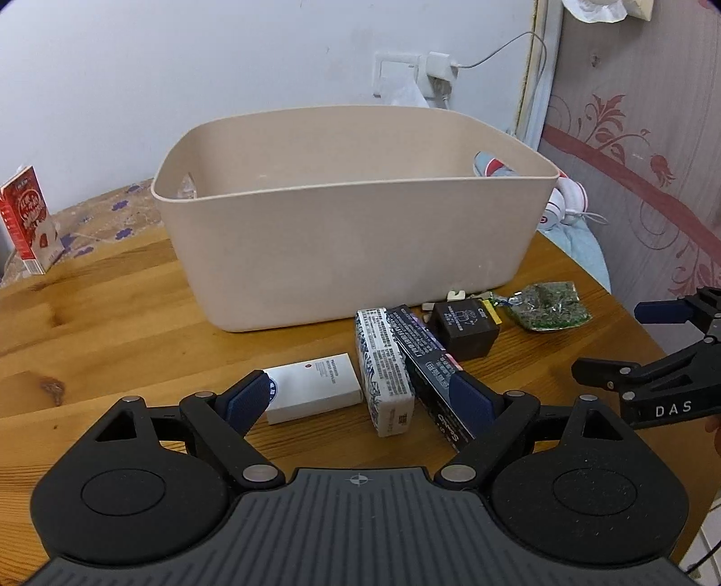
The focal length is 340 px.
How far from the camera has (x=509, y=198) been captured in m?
0.200

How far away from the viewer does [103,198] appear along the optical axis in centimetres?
42.2

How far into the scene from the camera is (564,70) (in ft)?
1.705

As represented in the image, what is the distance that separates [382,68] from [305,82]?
145mm

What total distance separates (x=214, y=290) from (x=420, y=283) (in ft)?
0.467

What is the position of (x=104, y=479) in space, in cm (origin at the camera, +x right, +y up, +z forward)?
(-5.3, -3.8, 4.6)

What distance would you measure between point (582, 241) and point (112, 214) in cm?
79.1

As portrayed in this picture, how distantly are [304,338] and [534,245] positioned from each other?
285 mm

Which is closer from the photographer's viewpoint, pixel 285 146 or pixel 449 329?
pixel 449 329

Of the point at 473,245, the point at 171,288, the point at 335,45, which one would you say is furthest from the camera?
the point at 335,45

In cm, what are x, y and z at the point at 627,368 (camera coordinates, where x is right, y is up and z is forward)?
(15.2, -4.2, 14.2)

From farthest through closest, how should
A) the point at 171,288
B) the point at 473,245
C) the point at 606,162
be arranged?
the point at 606,162
the point at 171,288
the point at 473,245

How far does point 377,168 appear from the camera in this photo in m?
0.374

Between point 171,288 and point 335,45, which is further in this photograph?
point 335,45

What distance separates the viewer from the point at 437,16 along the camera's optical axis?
1.507 ft

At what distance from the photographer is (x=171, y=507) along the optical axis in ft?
0.147

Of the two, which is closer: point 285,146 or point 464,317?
point 464,317

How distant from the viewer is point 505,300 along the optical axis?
263mm

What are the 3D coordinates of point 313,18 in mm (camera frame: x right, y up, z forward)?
(-75, 450, 406)

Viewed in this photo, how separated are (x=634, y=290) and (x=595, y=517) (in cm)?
73.2

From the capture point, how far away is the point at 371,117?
1.083 feet

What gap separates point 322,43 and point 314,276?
0.473 m

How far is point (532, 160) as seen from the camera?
24.8cm
